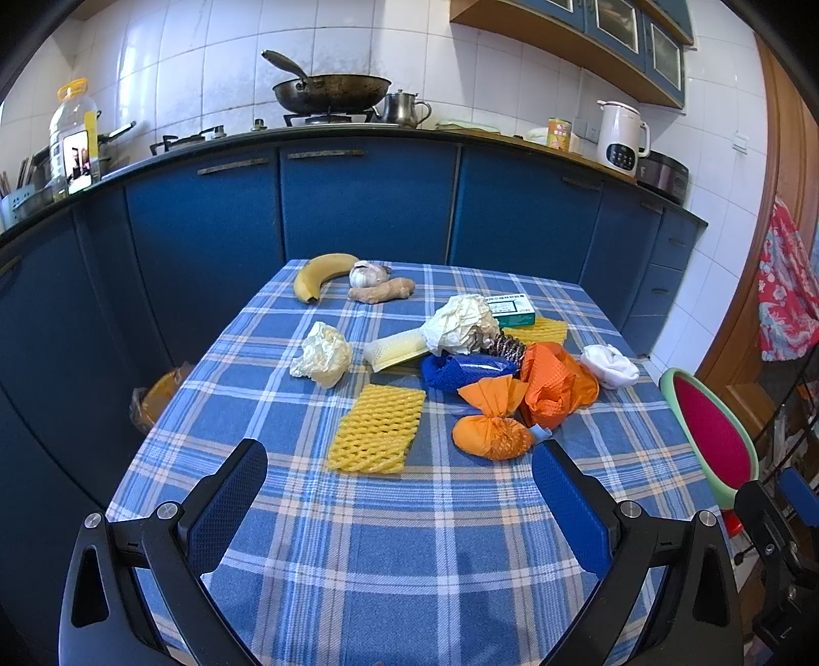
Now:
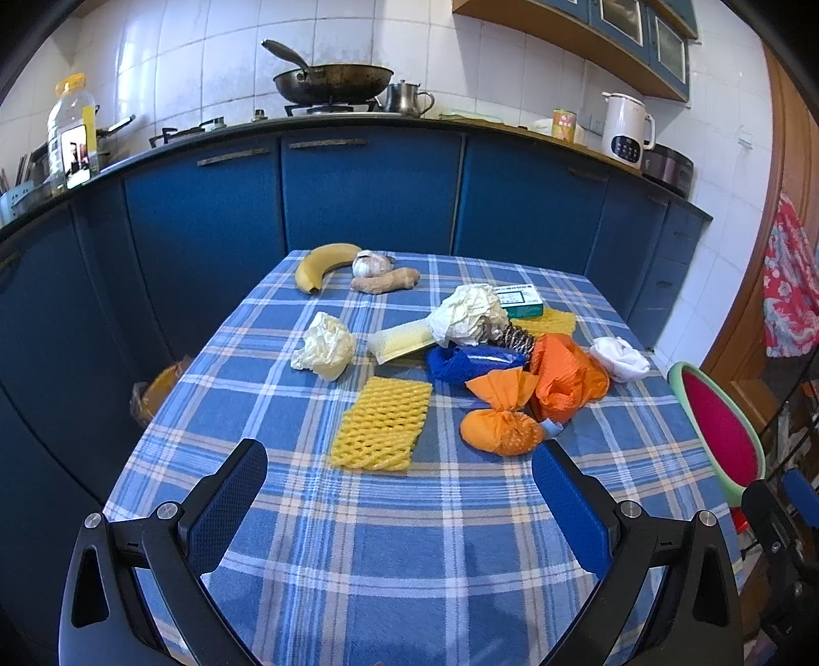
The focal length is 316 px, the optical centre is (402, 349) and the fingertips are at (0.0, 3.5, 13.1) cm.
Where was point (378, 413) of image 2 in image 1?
[373, 419]
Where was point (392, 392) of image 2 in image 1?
[387, 399]
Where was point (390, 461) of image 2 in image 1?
[385, 464]
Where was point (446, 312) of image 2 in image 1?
[439, 322]
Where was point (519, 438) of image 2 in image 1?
[508, 443]
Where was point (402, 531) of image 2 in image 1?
[396, 531]
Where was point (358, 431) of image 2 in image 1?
[354, 436]
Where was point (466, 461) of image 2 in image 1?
[458, 465]
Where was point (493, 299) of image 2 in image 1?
[485, 309]
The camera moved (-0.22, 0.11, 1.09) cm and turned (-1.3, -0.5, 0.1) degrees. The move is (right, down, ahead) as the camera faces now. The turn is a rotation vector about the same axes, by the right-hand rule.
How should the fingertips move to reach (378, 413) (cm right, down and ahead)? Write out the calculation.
In image 1: (373, 419)
Lens distortion: small
Without the rotation = (373, 419) rotated by (1.3, 0.5, -0.1) degrees = (376, 412)
Shift in x = 376 − 378 = -2 px, too small to triangulate
Depth ≈ 23.2 cm
Right of the camera = (x − centre x) × depth ÷ focal length = (378 − 402) × 23.2 ÷ 316 = -1.8 cm
Down from the camera = (y − centre y) × depth ÷ focal length = (413 − 349) × 23.2 ÷ 316 = 4.7 cm
From the fingertips = (right, down, depth) − fingertips = (-1.8, 4.7, 23.2) − (0.0, 3.5, 13.1) = (-1.8, 1.2, 10.1) cm
Between the fingers? no
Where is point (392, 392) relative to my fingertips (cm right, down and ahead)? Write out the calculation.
In image 1: (387, 399)
Lens distortion: small
Without the rotation = (387, 399) rotated by (1.3, 0.5, -0.1) degrees = (390, 392)
Shift in x = 390 − 392 = -2 px, too small to triangulate
Depth ≈ 24.7 cm
Right of the camera = (x − centre x) × depth ÷ focal length = (392 − 402) × 24.7 ÷ 316 = -0.8 cm
Down from the camera = (y − centre y) × depth ÷ focal length = (392 − 349) × 24.7 ÷ 316 = 3.4 cm
From the fingertips = (right, down, depth) − fingertips = (-0.8, 3.4, 24.7) − (0.0, 3.5, 13.1) = (-0.8, -0.1, 11.6) cm
Between the fingers? no
